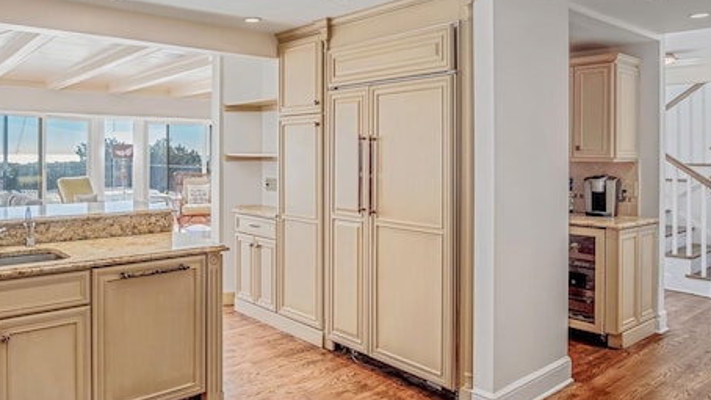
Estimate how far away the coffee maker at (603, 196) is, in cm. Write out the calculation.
Opposite edges: (601, 175), (601, 216)
True size: about 33.9 cm
Size in pixels = 216 - 175 = 41 px
Focal length: about 560 px
Depth = focal length * true size / size in pixels = 560 * 33.9 / 41 = 463.0 cm
